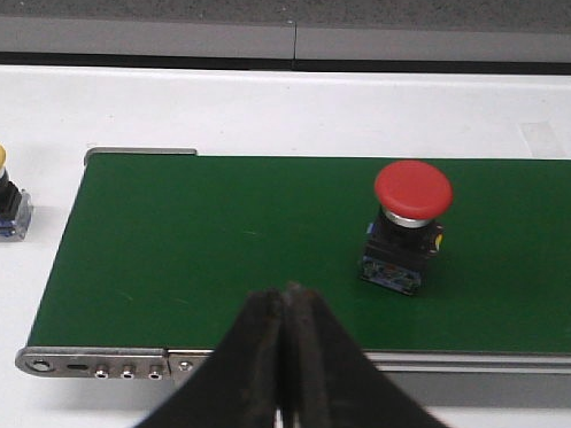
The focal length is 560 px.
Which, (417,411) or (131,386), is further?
(131,386)

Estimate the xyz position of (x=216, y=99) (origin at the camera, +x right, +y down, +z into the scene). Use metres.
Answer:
(-0.068, -0.113, 0.548)

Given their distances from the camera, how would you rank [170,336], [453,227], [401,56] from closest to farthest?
[170,336] < [453,227] < [401,56]

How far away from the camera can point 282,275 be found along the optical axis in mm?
336

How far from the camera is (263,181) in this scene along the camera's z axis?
0.385m

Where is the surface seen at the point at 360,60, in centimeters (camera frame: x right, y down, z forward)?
(7.7, -16.0, 58.1)

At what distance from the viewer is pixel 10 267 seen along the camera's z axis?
0.416 m

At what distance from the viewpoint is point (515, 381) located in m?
0.370

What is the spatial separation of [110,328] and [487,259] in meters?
0.224

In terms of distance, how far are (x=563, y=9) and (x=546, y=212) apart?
0.255 metres

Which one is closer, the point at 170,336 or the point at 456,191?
the point at 170,336

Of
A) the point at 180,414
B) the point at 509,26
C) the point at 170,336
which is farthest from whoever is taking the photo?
the point at 509,26

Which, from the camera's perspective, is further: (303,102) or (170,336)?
(303,102)

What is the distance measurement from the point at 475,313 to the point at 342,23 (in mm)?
326

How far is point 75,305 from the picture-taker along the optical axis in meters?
0.320

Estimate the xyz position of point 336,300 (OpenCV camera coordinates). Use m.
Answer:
(0.029, 0.050, 0.326)

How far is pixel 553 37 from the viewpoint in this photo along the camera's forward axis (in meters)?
0.552

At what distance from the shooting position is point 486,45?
1.845 feet

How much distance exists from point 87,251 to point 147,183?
63 millimetres

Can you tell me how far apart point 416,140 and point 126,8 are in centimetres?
29.7

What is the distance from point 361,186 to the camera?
1.261 feet

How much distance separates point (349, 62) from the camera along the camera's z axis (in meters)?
0.583
